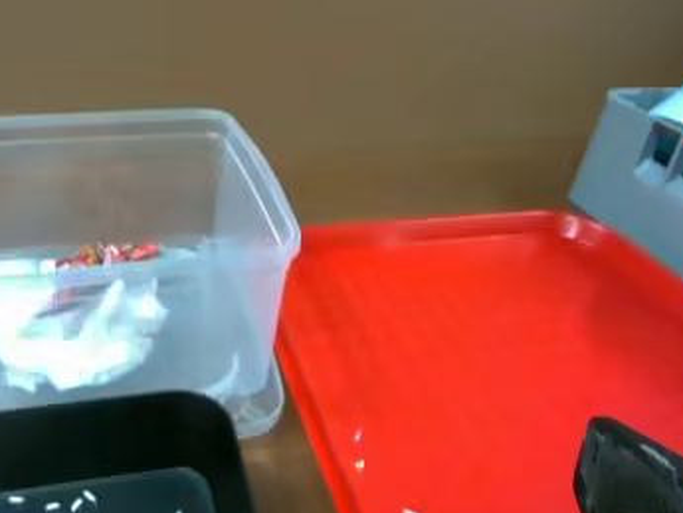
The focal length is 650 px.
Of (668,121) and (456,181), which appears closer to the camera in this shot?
(668,121)

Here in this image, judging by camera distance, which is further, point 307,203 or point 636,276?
point 307,203

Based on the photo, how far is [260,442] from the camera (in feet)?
1.056

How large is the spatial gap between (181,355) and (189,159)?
0.563ft

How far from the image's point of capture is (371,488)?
306 mm

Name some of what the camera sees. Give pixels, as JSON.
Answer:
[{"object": "clear tub", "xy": [252, 193]}]

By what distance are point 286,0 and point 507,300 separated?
0.328 metres

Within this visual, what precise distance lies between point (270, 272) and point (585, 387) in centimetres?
20.8

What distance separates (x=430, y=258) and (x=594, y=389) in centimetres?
14.8

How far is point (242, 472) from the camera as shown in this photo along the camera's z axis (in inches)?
10.40

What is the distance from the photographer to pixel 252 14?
56.4 cm

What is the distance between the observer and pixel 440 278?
0.469m

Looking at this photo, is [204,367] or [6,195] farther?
[6,195]

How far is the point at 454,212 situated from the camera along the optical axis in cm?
56.7

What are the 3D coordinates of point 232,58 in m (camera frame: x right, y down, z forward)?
(-0.101, -0.183, 0.578)

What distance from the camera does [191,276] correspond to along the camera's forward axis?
0.272 m

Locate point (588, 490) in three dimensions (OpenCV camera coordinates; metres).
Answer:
(0.035, 0.034, 0.099)

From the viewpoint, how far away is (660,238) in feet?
1.705
